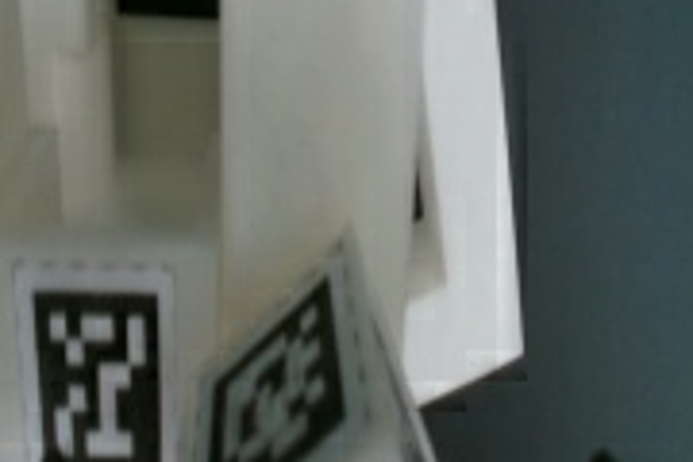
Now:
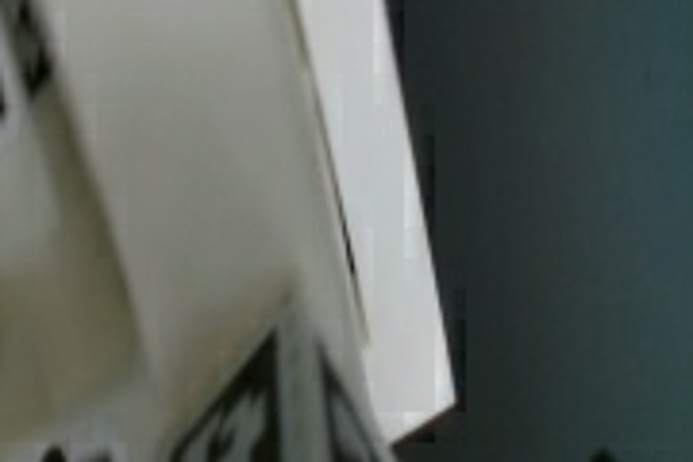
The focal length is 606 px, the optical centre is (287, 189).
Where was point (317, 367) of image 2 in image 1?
moved
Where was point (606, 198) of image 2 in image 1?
[661, 201]
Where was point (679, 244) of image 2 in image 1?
out of view
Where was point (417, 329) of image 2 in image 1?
[490, 285]
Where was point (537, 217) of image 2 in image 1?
[595, 206]
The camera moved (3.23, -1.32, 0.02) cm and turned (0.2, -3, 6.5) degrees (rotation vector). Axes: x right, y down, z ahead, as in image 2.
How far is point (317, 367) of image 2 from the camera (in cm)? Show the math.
In image 1: it moved, so can't triangulate
Depth by eye ≈ 7.9 cm
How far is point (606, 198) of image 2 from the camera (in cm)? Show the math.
In image 1: (661, 201)
Lens distortion: small
With the camera's turn undone = (661, 201) rotated by (-0.2, 3, -6.5) degrees = (705, 158)
Disparity in x = 705 - 606 = 99 px
Pixels from centre = 705 - 287 = 418 px
Depth = (focal length · move right - pixels from centre · move ahead) / disparity = (606 · 3.23 - 418 · 0.02) / 99 = (1957.38 - 8.36) / 99 = 1949.02 / 99 = 19.7 cm
